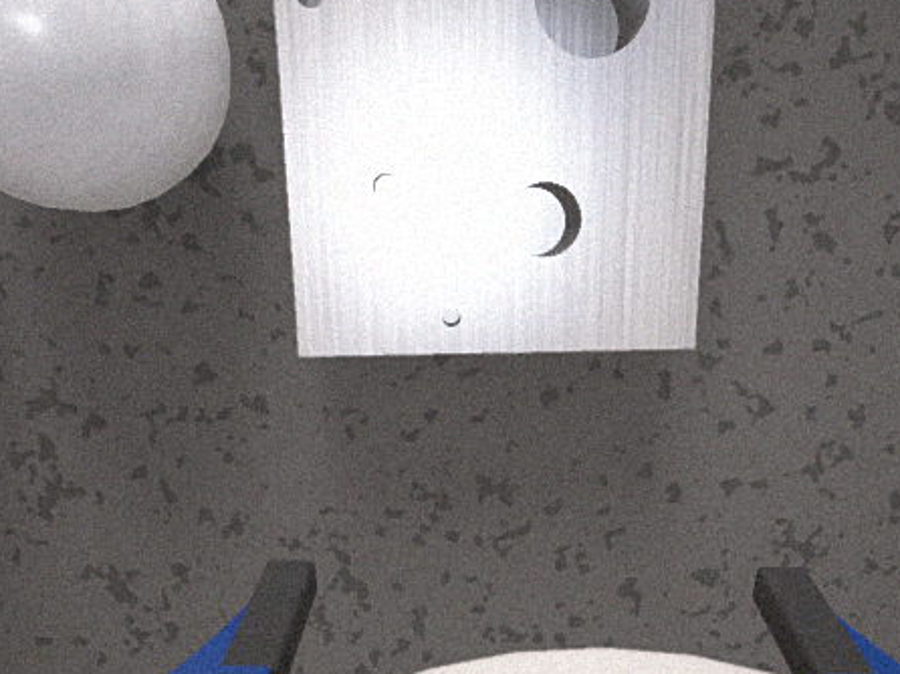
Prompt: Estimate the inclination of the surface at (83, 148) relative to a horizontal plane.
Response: Roughly 50°.

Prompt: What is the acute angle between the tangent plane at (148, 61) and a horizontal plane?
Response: Roughly 50°.

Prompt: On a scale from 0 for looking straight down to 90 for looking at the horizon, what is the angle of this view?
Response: Roughly 8°.

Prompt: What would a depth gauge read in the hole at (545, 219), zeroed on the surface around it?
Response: Roughly 2.2 cm.

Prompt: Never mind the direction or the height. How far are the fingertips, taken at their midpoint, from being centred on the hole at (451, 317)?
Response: Roughly 4.4 cm.

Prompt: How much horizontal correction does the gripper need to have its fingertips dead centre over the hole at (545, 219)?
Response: Roughly 6.6 cm.

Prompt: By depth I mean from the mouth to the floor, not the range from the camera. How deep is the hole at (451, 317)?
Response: Roughly 0.8 cm.

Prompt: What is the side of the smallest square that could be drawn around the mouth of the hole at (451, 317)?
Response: Roughly 0.5 cm.

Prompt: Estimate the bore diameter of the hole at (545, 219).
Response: Roughly 1.8 cm.

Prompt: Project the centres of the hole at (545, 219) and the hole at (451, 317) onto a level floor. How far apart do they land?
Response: Roughly 3.2 cm.

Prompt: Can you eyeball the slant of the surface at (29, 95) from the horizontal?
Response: Roughly 25°.

